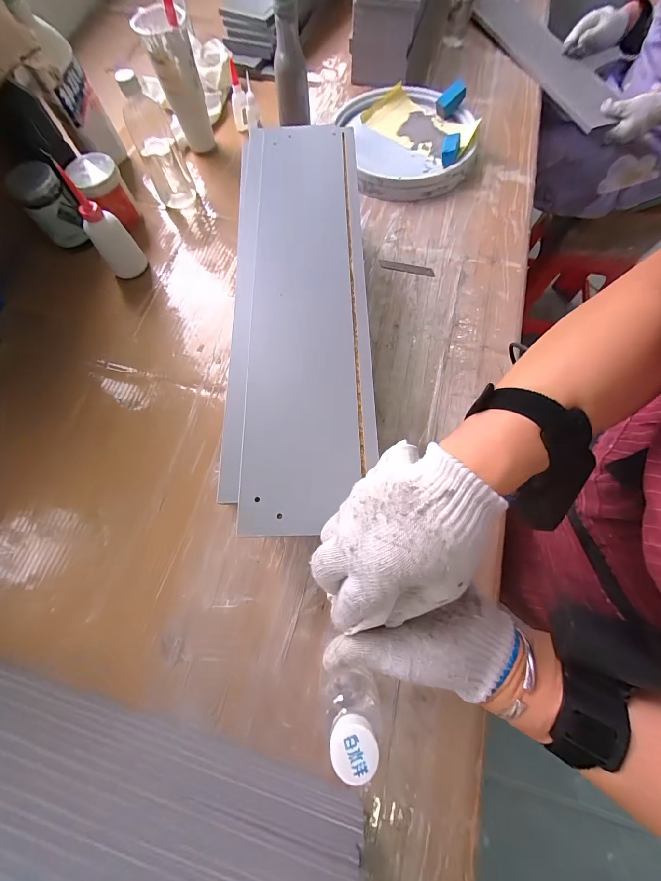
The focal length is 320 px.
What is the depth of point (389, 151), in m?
0.631
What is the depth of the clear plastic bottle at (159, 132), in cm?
57.2
